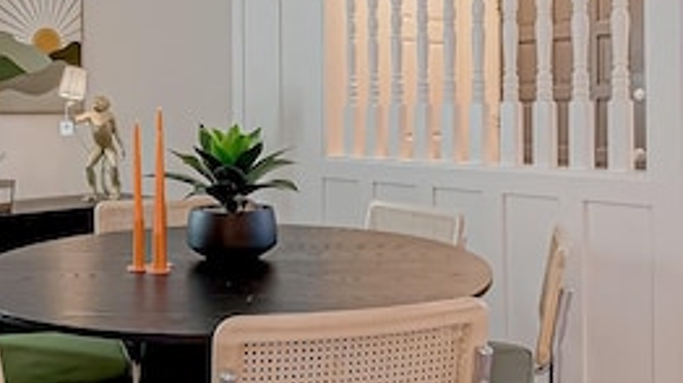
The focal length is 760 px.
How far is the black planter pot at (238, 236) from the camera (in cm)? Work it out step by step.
Edges: (186, 236), (278, 231)
Actual size ≈ 23.4 cm
Apparent size = √((278 - 186)² + (236 - 231)²) = 92 px
Distance = focal length · actual size / apparent size = 760 · 23.4 / 92 = 193.3 cm
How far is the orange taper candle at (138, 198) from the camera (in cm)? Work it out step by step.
Edges: (139, 125), (138, 273)
Actual size ≈ 36.8 cm
Apparent size = √((139 - 138)² + (273 - 125)²) = 148 px
Distance = focal length · actual size / apparent size = 760 · 36.8 / 148 = 189.0 cm
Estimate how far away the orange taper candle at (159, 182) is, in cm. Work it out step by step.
Edges: (160, 110), (160, 274)
Actual size ≈ 40.0 cm
Apparent size = 274 - 110 = 164 px
Distance = focal length · actual size / apparent size = 760 · 40.0 / 164 = 185.4 cm
